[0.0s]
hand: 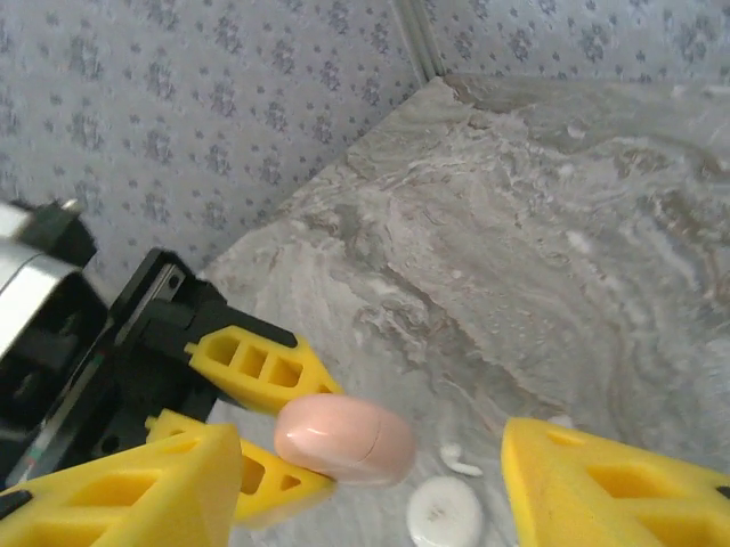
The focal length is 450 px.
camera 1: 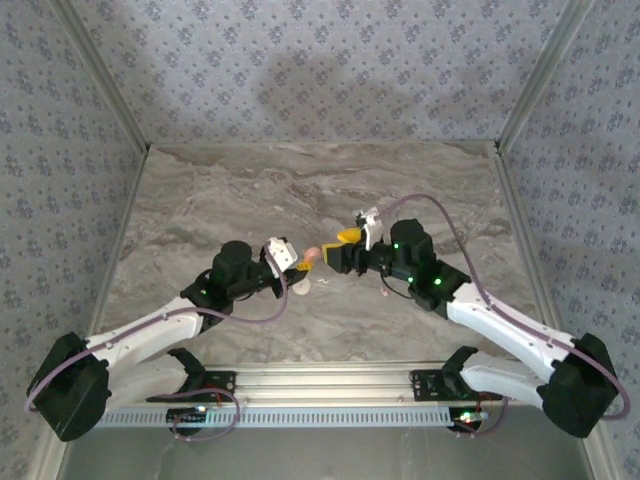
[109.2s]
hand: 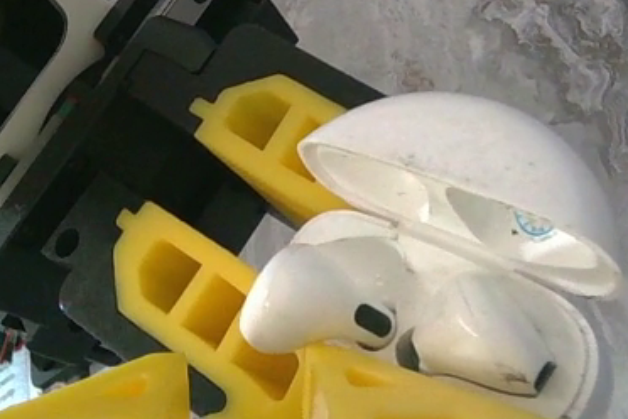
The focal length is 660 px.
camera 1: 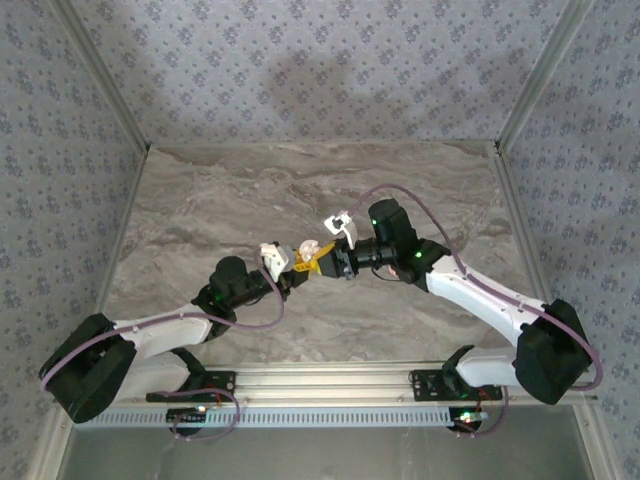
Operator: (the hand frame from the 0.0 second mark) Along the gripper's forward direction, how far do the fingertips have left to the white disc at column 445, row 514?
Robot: That'd be 11.8 cm.
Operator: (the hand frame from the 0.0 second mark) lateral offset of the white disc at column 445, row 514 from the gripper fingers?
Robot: My estimate is 4.9 cm right.
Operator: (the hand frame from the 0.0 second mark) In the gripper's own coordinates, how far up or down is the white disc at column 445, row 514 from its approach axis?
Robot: Around 18.4 cm down, I think.
